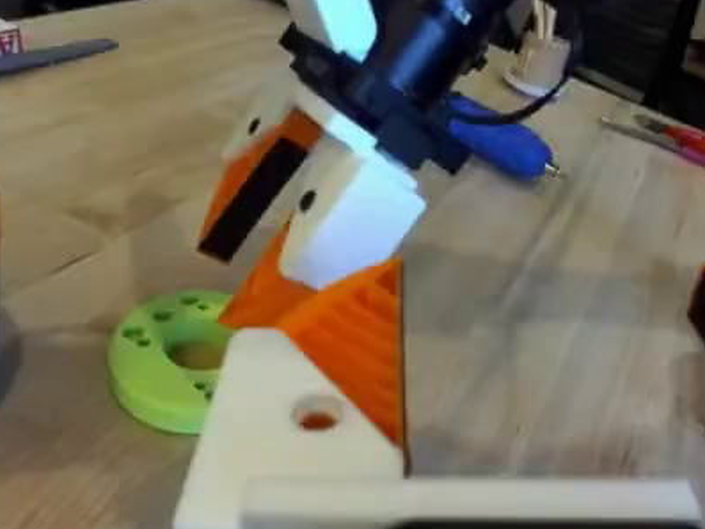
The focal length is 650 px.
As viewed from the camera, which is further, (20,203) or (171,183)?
(171,183)

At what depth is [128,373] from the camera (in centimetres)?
32.3

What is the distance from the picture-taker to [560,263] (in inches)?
20.30

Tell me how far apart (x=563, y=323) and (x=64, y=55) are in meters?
0.49

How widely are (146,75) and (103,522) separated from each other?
45.2 centimetres

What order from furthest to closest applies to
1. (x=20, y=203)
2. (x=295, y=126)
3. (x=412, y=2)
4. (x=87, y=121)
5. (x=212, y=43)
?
(x=212, y=43)
(x=87, y=121)
(x=20, y=203)
(x=295, y=126)
(x=412, y=2)

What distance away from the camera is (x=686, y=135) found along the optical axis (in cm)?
78.6

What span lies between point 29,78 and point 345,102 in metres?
0.42

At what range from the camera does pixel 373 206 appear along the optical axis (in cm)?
25.6

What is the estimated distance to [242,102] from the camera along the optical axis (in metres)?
0.62

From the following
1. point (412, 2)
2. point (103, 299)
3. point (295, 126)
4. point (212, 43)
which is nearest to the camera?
point (412, 2)

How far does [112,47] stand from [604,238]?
50.4 centimetres

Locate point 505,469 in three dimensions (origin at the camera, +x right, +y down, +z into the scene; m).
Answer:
(0.082, 0.110, 0.345)

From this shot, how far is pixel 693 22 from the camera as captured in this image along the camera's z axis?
1.50 metres

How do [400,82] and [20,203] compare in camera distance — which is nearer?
[400,82]

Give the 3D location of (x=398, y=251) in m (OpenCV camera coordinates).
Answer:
(0.035, -0.010, 0.482)

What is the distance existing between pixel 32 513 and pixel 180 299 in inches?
5.01

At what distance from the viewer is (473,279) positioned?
0.47 meters

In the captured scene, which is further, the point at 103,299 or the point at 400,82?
the point at 103,299

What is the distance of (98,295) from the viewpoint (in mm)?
385

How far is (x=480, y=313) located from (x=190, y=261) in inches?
7.73

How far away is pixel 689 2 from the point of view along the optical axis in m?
1.46

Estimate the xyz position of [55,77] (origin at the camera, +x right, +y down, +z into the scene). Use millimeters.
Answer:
(-257, -163, 580)
